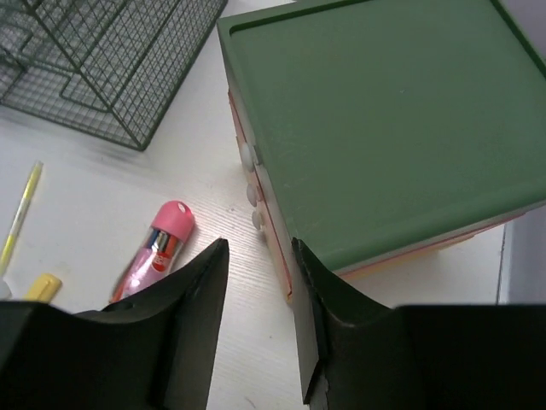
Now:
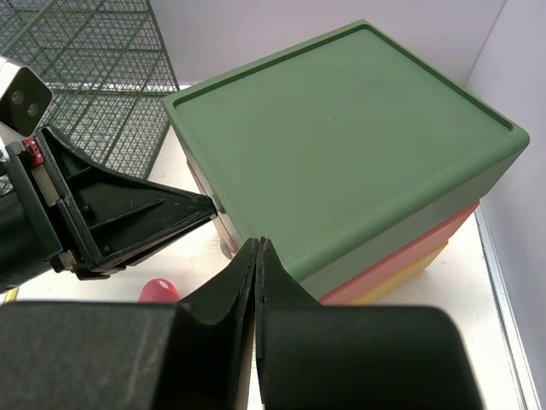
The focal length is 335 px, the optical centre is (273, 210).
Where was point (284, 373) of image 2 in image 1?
on the gripper
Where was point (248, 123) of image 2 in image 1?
[310, 75]
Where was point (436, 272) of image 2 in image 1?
[449, 258]
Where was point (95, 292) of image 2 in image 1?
[113, 199]
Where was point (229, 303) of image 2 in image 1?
on the gripper
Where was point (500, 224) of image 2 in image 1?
[529, 224]
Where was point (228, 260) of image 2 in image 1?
[247, 196]
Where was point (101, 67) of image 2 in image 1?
out of view
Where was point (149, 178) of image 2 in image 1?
[181, 90]
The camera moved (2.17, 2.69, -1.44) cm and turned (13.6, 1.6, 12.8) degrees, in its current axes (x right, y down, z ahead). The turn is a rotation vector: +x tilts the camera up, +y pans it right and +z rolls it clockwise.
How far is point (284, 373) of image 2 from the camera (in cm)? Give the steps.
Same point in image 1: it moves with the camera, so can't triangulate
Estimated depth ≈ 3.0 cm
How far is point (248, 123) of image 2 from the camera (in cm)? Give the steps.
Same point in image 1: (310, 75)
Lens distortion: small
Corrected for the turn = (310, 75) rotated by (-13.6, -1.6, -12.8) degrees = (278, 157)
Disparity in y = 157 - 123 = 34 px
Pixels from centre = 157 - 210 = -53 px
Depth = (focal length * move down - pixels from centre * move ahead) / disparity = (335 * 2.69 - (-53) * (-1.44)) / 34 = (901.15 - 76.32) / 34 = 824.83 / 34 = 24.3 cm
